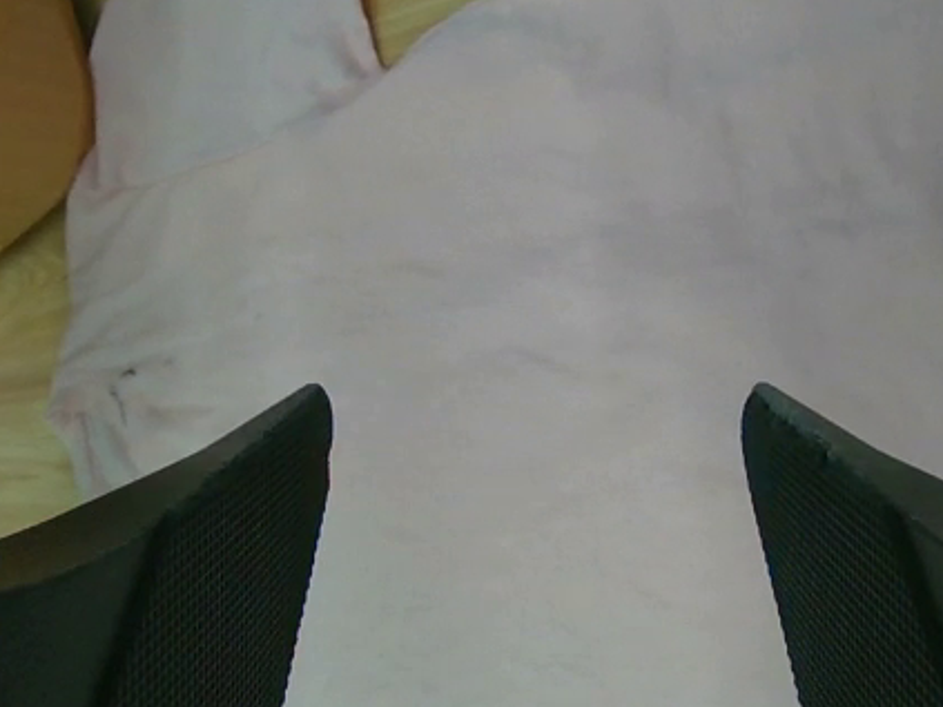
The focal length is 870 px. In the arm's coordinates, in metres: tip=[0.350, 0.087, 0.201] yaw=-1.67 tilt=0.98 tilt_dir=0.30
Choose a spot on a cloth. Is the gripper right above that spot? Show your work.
Cloth: pixel (895, 139)
Where the gripper would land: (800, 355)
Offset right in the picture ≈ 0.033 m
Offset up in the picture ≈ 0.075 m
Picture right, in the arm's axes = (cos(yaw), sin(yaw)) = (cos(-1.67), sin(-1.67)) = (-0.099, -0.995)
Picture up, in the arm's axes = (-sin(yaw), cos(yaw)) = (0.995, -0.099)
Move = offset right × picture right + offset up × picture up = 0.033 × (-0.099, -0.995) + 0.075 × (0.995, -0.099) = (0.071, -0.040) m
New position = tip + move = (0.350, 0.087) + (0.071, -0.040) = (0.421, 0.047) m
Length of the move = √(0.071² + (-0.040)²) = 0.081 m
Lined up (within 0.02 m)? 0.081 ≥ 0.02, so no
